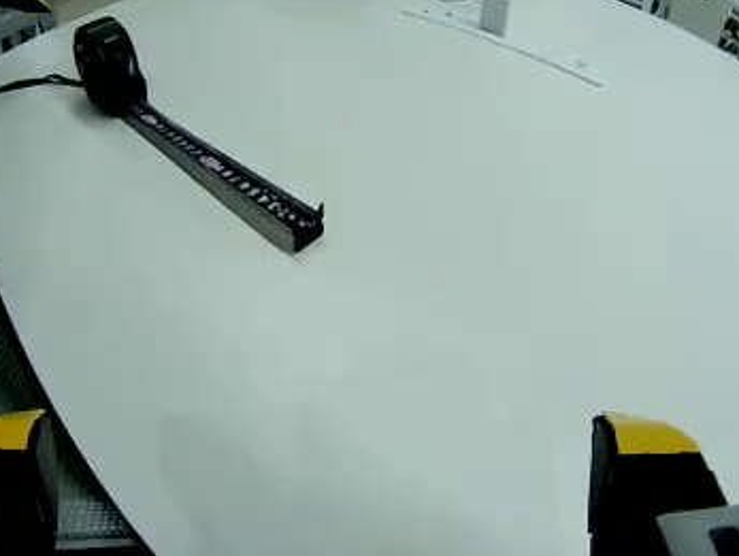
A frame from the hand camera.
The camera sees the spot at (346, 297) at a depth of two hundred fifty-two millimetres.
The z-distance from the camera to the spot at (218, 18) is five hundred seventeen millimetres.
Looking at the spot at (133, 465) and the spot at (199, 7), the camera sits closer to the spot at (133, 465).
The direct distance between the spot at (218, 18) and the spot at (627, 26) works out to seven hundred twenty-seven millimetres.
In the comparison between the spot at (122, 341) and the spot at (627, 26), the closer to the camera is the spot at (122, 341).
From the lens, the spot at (309, 15) is about five hundred twenty-seven millimetres away.
The segment joining the spot at (309, 15) and the spot at (346, 297) has a length of four hundred fifty-five millimetres.
